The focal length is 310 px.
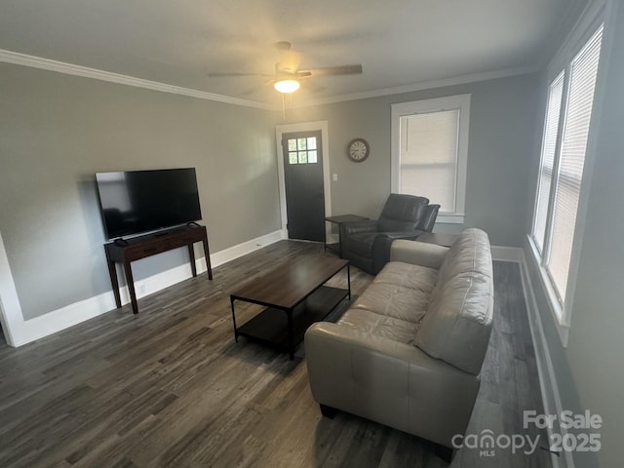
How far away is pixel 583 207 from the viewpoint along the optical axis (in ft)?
4.98

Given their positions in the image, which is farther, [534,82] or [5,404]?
[534,82]

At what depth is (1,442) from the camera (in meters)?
1.84

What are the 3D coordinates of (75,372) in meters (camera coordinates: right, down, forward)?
(-1.86, 1.09, 2.42)

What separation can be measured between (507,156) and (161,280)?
15.8 ft

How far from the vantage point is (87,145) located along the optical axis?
10.4 feet

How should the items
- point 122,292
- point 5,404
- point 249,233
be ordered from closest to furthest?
point 5,404 → point 122,292 → point 249,233

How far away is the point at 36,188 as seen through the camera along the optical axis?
9.32ft

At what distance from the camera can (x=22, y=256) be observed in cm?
279

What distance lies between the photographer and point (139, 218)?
11.3ft

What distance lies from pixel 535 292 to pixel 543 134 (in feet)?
5.62

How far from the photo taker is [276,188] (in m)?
5.89

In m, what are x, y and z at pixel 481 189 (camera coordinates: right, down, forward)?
(2.38, -0.62, 4.32)

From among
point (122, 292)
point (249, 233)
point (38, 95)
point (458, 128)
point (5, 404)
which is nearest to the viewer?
point (5, 404)

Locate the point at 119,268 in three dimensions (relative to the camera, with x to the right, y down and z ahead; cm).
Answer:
(-220, 39, 351)

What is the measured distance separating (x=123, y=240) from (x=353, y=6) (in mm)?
3142

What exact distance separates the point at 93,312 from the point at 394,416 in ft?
10.7

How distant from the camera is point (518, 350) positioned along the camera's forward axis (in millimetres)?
2408

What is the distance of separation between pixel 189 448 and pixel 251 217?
3.93m

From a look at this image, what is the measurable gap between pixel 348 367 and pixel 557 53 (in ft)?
10.9

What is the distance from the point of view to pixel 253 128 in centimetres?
524

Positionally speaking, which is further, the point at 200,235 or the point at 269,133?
the point at 269,133
